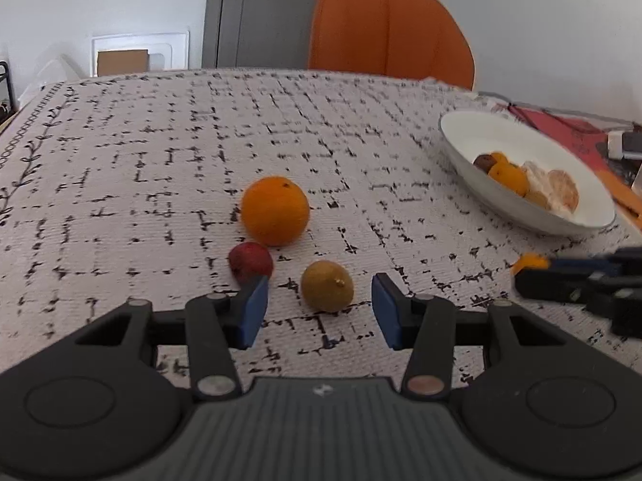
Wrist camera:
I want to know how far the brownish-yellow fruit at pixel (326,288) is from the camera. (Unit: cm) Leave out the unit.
16.7

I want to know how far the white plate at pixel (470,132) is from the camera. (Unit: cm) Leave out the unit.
36.0

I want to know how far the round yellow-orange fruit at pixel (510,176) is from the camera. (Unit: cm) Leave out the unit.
27.6

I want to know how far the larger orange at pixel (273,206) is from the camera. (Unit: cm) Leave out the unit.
19.6

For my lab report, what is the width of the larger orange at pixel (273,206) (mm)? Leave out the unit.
39

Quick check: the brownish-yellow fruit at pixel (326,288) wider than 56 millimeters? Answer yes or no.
no

